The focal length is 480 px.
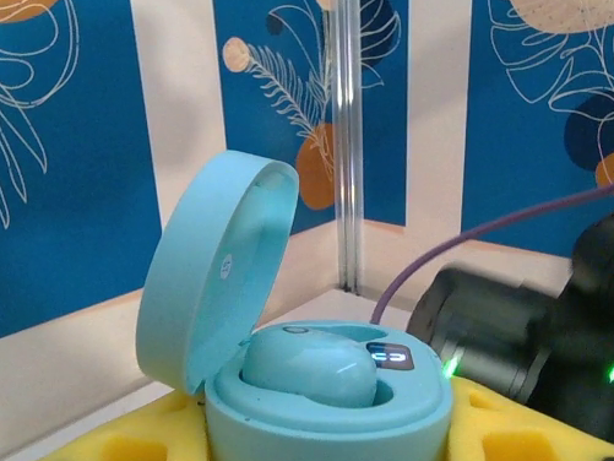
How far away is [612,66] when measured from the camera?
0.614 metres

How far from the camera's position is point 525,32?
0.679 metres

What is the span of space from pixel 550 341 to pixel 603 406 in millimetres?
42

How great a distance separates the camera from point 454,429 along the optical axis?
0.070 m

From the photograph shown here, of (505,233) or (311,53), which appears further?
(311,53)

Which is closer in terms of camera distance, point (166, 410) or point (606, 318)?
point (166, 410)

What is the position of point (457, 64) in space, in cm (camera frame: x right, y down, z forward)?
(24.1, -26.5, 75.9)

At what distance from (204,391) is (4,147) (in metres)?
0.561

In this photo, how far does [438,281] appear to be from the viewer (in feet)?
0.877

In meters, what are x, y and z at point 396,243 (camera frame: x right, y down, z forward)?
(0.173, 0.025, 0.924)

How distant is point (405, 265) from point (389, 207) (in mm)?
115

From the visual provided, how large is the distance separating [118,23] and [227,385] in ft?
2.071

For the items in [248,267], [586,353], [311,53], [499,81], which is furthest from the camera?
[311,53]

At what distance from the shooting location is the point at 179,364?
68mm

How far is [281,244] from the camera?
0.358 ft

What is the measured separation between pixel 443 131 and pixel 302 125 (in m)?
0.244

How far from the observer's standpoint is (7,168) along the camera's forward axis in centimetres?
53.7

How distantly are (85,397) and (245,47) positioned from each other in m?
0.548

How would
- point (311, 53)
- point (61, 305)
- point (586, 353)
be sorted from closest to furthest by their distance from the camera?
point (586, 353) < point (61, 305) < point (311, 53)

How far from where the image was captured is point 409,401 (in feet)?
0.221

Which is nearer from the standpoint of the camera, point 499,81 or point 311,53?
point 499,81

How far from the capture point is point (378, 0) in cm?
82.6

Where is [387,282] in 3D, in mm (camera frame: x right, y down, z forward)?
(162, 104, 961)
